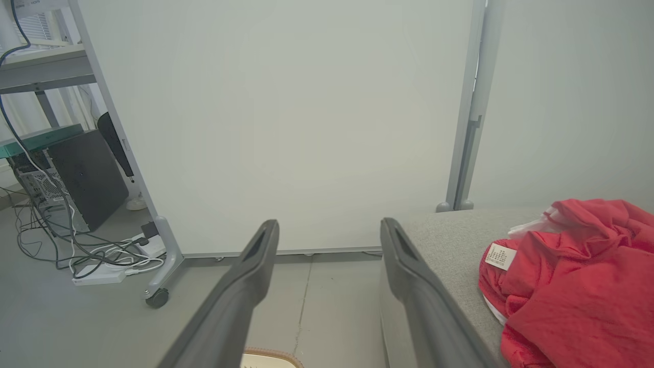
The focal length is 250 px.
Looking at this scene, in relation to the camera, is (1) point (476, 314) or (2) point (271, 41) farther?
(2) point (271, 41)

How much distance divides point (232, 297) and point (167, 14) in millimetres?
793

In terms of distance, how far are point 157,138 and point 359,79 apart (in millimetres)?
606

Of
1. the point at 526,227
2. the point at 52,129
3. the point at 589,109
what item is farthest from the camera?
the point at 52,129

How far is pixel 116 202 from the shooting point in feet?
5.122

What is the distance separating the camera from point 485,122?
0.693m

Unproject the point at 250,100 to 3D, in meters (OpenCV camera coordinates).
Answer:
(-0.209, -0.284, 0.675)

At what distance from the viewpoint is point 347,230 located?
2.839ft

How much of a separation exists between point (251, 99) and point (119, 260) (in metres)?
0.909

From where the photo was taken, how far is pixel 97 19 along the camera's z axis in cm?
58.7

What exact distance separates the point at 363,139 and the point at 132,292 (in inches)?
37.88

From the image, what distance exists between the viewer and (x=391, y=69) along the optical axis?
25.00 inches

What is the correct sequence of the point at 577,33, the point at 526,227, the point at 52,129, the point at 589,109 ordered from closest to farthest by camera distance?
the point at 526,227, the point at 577,33, the point at 589,109, the point at 52,129

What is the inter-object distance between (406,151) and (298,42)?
1.343 ft

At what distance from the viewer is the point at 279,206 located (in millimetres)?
824

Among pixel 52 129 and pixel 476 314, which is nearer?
pixel 476 314

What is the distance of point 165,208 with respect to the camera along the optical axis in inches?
32.99

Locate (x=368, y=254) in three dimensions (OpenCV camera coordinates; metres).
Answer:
(0.159, 0.195, 0.982)

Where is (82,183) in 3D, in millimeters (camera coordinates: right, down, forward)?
(-1294, -114, 1276)

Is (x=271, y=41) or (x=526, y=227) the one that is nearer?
(x=526, y=227)

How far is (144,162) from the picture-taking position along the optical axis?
762 millimetres

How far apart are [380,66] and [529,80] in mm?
394

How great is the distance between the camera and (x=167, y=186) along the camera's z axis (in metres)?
0.801
